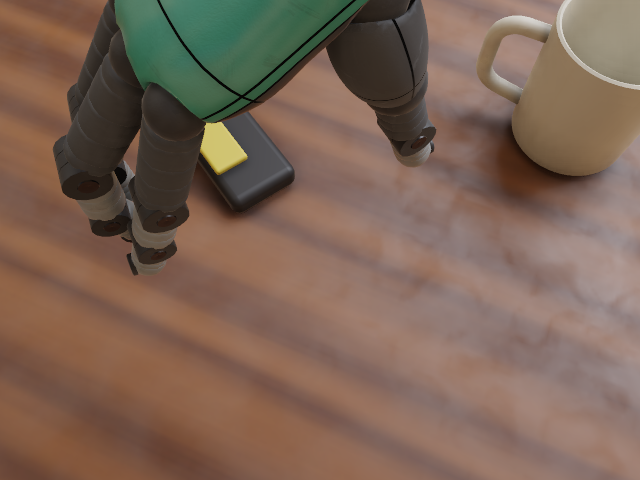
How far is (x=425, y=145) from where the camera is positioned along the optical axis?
0.221 m

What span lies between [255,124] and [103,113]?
0.236 m

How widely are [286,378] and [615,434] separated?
0.191m

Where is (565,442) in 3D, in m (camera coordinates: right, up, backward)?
(0.139, -0.115, -0.317)

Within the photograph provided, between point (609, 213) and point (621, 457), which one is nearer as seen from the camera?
point (621, 457)

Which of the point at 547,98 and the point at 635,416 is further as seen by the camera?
the point at 547,98

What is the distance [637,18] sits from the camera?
355 mm

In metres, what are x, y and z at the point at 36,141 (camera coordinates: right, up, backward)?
(-0.205, 0.071, -0.405)

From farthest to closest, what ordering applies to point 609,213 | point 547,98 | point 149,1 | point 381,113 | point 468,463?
point 609,213, point 547,98, point 468,463, point 381,113, point 149,1

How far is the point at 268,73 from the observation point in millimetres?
136

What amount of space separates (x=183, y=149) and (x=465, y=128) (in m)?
0.303

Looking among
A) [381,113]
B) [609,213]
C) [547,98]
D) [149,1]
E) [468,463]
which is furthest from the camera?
[609,213]

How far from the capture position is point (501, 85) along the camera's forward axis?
0.392 m

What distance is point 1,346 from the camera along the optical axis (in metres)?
0.341

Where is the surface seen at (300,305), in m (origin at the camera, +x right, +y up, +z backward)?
(-0.012, -0.041, -0.352)

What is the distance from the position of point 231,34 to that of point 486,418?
272 mm

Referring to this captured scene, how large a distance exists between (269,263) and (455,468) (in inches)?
6.47

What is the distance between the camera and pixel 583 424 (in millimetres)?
322

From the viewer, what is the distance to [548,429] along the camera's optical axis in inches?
12.62

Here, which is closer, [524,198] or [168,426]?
[168,426]

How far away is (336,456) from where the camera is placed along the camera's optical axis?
0.314 meters

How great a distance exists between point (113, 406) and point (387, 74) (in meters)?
0.265

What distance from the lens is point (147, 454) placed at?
314 mm
